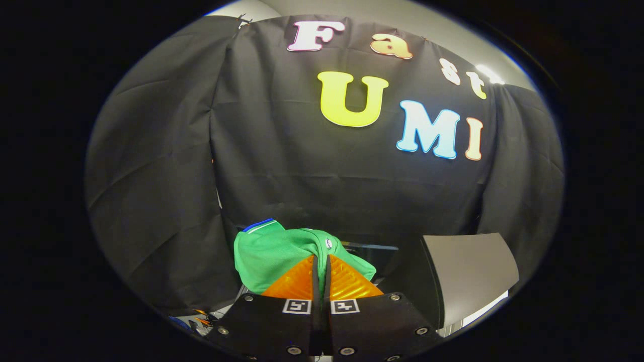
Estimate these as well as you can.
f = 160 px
Q1. how about the black cloth wall near [322, 181], is it farther than 1300 mm from the camera
(yes/no)
Answer "unknown" if you can't see it.
A1. no

